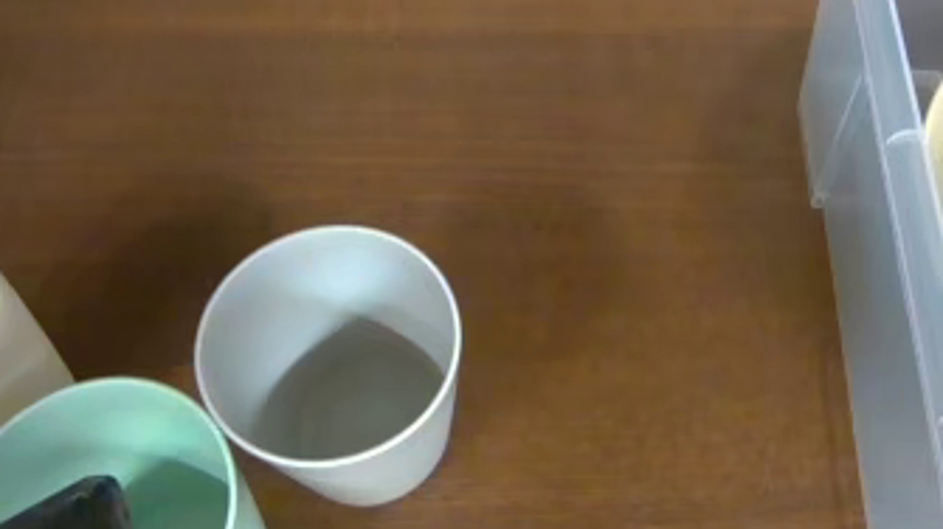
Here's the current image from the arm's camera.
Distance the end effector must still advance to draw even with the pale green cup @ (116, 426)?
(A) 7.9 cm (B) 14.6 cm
B
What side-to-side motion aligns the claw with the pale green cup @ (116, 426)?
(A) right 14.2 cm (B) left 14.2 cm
B
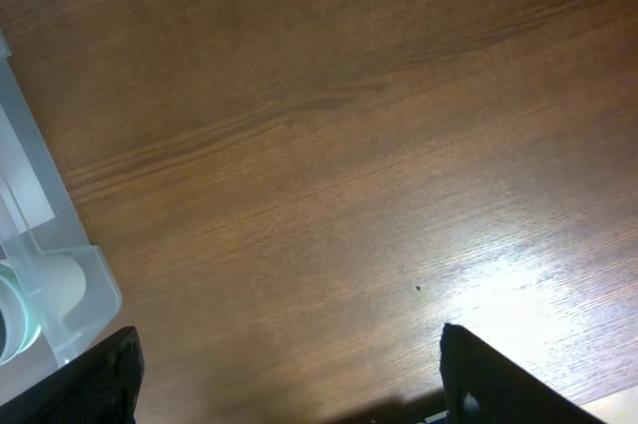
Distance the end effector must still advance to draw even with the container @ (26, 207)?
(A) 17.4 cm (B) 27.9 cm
B
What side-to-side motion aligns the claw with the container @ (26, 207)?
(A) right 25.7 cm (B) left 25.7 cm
B
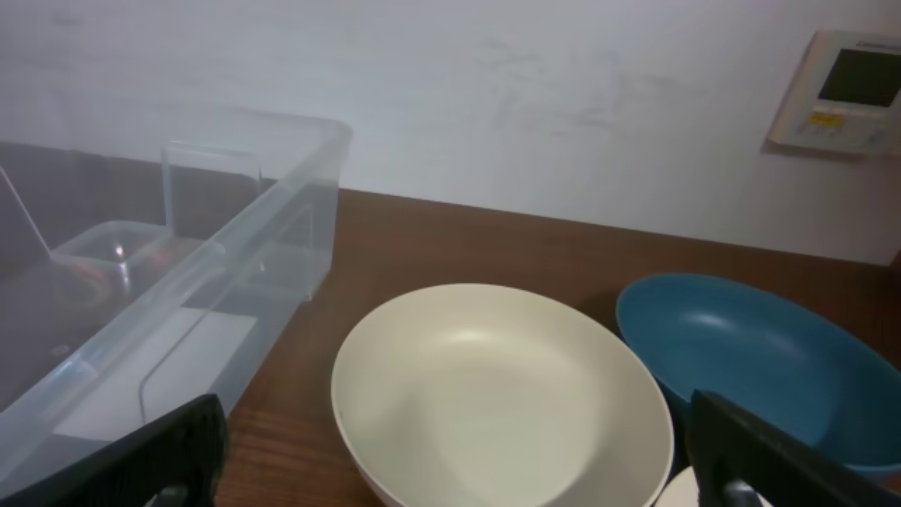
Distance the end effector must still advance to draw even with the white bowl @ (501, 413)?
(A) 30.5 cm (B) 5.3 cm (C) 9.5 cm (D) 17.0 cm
D
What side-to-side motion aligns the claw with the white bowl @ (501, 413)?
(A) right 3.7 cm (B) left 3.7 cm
A
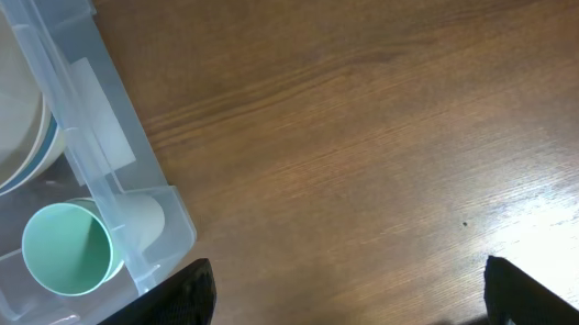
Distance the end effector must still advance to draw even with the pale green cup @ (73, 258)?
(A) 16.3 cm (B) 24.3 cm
A
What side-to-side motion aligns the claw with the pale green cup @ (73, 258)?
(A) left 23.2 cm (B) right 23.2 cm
A
